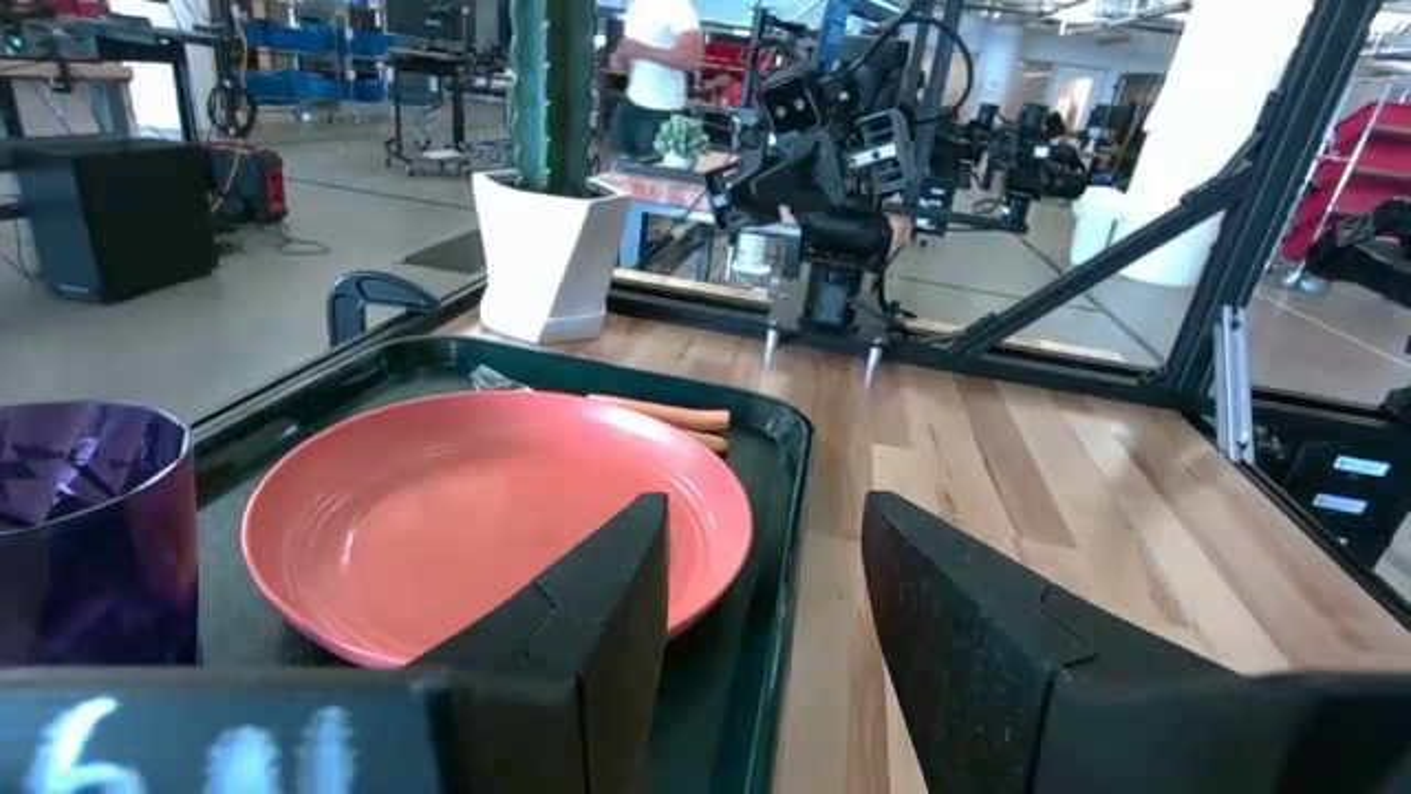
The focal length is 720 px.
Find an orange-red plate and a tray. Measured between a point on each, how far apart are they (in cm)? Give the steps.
Orange-red plate: pixel (428, 503), depth ≈ 40.8 cm
Tray: pixel (728, 660), depth ≈ 33.4 cm
Gap in the image plane ≈ 18.1 cm
Depth gap = 40.8 - 33.4 = 7.4 cm
Distance = √(gap in the image plane² + depth gap²) = √(18.1² + 7.4²) = 19.6 cm
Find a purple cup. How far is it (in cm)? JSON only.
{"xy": [95, 455], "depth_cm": 25.5}
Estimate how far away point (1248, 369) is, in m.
0.652
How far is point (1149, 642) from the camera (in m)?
0.063
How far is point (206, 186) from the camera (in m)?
3.009
